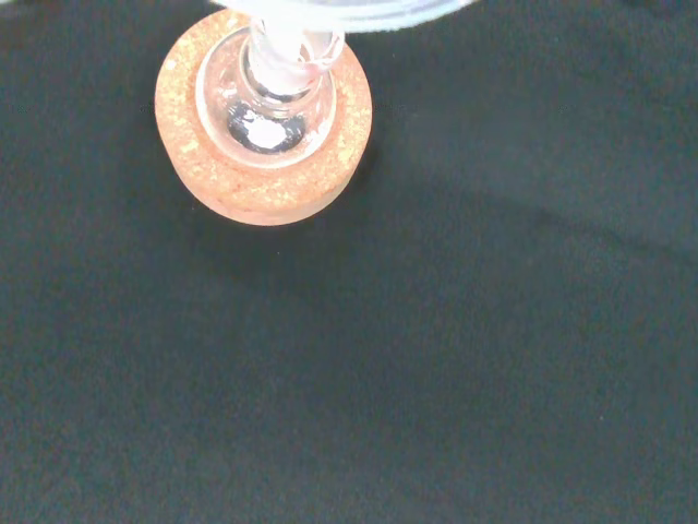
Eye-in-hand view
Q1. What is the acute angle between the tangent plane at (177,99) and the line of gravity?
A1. 78°

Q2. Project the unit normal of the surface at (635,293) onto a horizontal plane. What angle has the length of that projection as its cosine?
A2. 90°

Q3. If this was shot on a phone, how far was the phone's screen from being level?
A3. 12°

